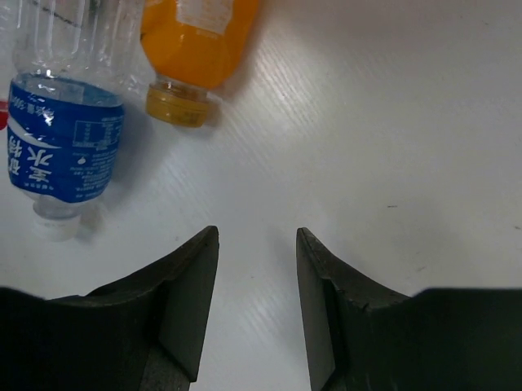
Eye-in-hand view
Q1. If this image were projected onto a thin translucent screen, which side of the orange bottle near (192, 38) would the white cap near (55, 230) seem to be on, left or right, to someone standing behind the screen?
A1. Right

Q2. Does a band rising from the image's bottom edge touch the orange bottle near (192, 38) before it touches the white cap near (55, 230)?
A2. No

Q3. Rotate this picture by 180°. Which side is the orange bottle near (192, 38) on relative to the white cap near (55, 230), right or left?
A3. Left

